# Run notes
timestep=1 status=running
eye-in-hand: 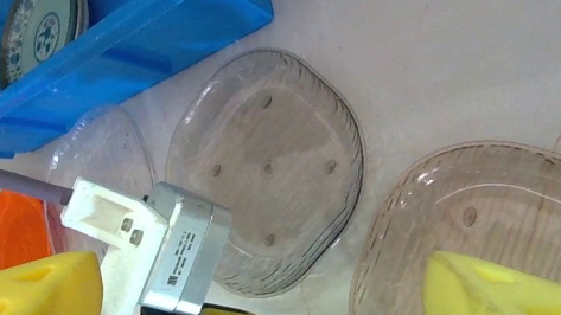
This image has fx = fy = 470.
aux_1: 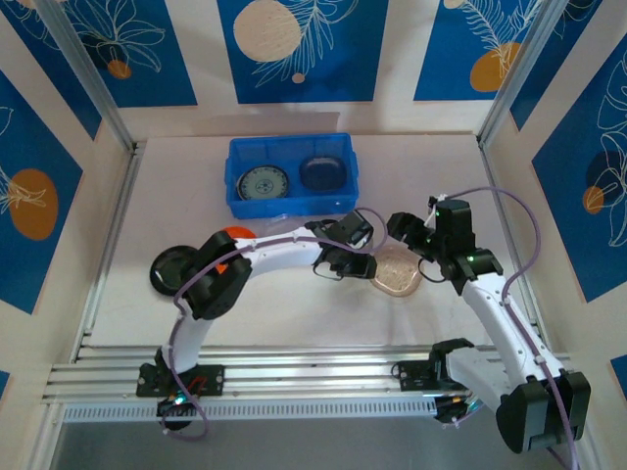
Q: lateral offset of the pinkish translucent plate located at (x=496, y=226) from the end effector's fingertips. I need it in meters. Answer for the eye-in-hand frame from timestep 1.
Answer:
Right 0.112 m
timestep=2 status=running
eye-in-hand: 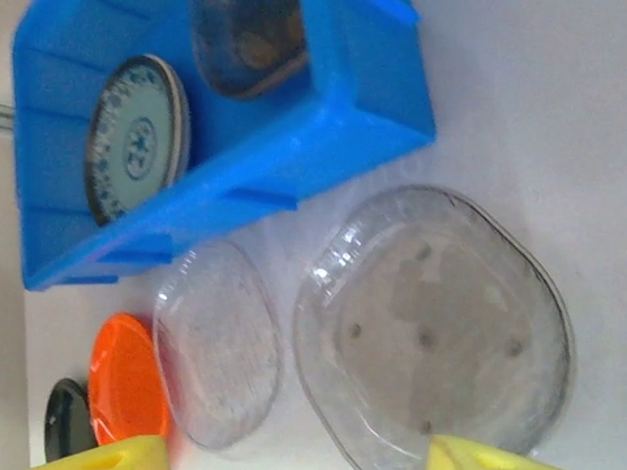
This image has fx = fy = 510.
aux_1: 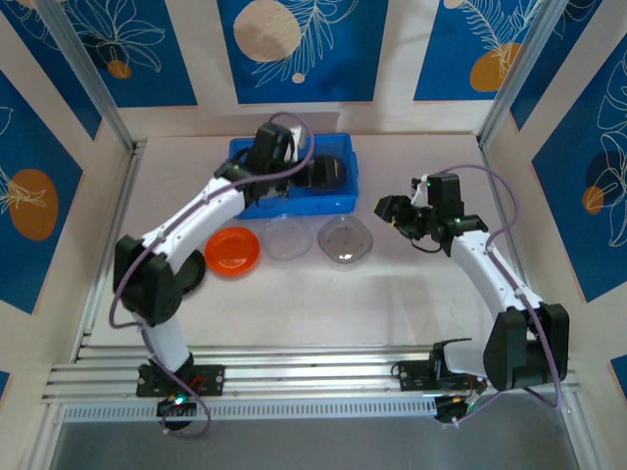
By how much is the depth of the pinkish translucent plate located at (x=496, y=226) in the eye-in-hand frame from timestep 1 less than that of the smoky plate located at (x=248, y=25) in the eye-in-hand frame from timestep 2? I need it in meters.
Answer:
0.124 m
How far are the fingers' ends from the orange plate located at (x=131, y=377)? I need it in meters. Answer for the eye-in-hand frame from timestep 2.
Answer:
0.420 m
